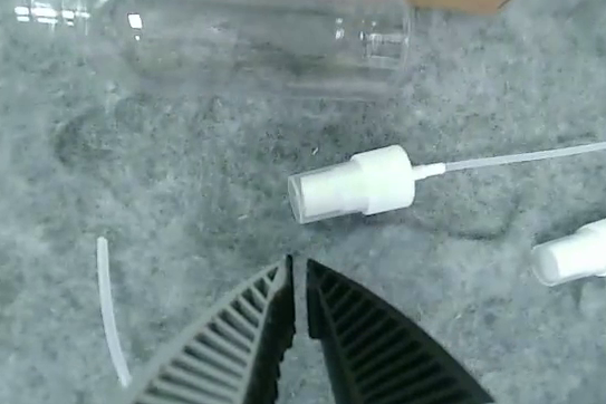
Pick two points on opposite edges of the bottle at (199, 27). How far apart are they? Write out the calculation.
Physical size ≈ 12.5 cm
Opposite edges: (24, 25), (409, 31)
Size in the image = √((409 − 24)² + (31 − 25)²) = 385 px
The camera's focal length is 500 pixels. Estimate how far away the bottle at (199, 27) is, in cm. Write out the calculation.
Distance = focal length × physical size / size in the image = 500 × 12.5 / 385 = 16.2 cm
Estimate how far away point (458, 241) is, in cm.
18.1
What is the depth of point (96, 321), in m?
0.153
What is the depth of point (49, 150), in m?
0.154
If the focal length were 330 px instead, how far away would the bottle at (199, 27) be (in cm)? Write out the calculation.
Distance = focal length × physical size / size in the image = 330 × 12.5 / 385 = 10.7 cm
